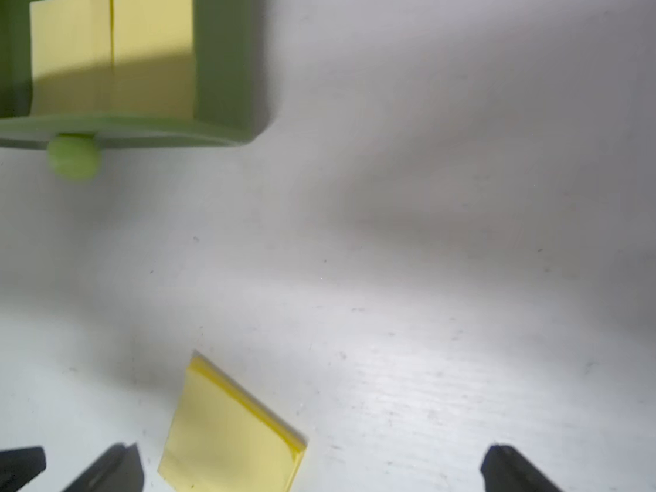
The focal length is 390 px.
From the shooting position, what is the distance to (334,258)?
0.571 feet

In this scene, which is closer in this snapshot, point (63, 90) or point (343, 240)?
point (343, 240)

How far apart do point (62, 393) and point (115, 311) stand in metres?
0.092

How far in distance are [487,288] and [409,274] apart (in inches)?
1.12

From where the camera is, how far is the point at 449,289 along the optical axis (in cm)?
15.4

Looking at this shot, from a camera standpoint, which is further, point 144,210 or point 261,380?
point 144,210

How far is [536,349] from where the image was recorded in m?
0.144

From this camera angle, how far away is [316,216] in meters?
0.176

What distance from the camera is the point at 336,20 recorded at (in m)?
0.164

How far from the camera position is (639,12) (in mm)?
125

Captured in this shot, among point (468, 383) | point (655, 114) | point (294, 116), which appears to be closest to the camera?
point (655, 114)

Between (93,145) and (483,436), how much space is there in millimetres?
213

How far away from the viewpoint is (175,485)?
22.9 cm

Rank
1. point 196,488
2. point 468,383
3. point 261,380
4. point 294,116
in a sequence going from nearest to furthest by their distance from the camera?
point 468,383 → point 294,116 → point 261,380 → point 196,488

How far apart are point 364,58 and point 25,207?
0.271 metres

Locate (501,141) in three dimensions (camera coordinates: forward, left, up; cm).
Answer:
(14.3, -6.0, 3.4)

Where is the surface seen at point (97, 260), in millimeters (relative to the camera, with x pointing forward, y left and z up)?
(246, 151, -8)

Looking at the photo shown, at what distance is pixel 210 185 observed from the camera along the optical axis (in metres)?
0.201

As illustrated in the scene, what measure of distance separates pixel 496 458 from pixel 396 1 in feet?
0.482

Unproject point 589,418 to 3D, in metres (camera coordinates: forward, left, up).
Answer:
(0.139, -0.087, -0.054)

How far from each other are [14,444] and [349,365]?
32.4cm

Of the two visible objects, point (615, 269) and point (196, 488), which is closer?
point (615, 269)

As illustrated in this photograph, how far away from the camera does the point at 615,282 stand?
133 mm
